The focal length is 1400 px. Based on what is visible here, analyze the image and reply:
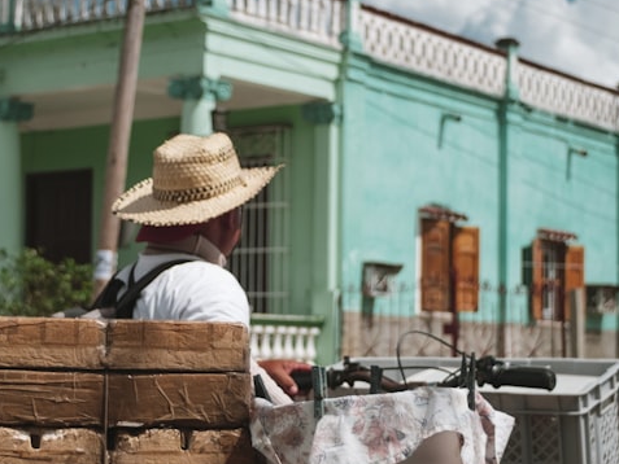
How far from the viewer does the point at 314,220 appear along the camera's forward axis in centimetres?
1707

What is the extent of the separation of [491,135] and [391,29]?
264 cm

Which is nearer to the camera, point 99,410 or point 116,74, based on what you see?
point 99,410

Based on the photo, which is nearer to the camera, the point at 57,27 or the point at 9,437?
the point at 9,437

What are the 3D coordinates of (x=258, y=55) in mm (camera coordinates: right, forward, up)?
(-590, 16274, 2060)

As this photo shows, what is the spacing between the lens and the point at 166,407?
3.01 m

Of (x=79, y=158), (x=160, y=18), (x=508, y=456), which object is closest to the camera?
(x=508, y=456)

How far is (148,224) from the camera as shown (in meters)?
3.75

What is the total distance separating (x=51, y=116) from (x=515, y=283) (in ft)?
23.0

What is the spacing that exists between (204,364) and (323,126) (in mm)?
14167

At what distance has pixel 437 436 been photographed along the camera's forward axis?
9.61 feet

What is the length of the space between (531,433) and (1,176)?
14421 millimetres

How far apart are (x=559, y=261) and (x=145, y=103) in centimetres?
717

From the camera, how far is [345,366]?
4019 mm

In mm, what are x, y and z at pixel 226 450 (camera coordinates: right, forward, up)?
(-180, 3025, -475)

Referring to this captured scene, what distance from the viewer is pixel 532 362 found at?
4.27 meters

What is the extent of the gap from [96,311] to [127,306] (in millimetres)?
137

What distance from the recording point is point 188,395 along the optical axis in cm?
301

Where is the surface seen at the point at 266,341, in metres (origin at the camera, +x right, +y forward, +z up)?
(-0.49, 16.12, -1.27)

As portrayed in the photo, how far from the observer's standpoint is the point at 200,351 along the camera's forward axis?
3017 millimetres

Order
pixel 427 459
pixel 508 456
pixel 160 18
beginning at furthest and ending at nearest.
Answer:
pixel 160 18, pixel 508 456, pixel 427 459

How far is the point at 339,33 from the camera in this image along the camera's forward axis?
17.2m

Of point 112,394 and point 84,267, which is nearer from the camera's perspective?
point 112,394
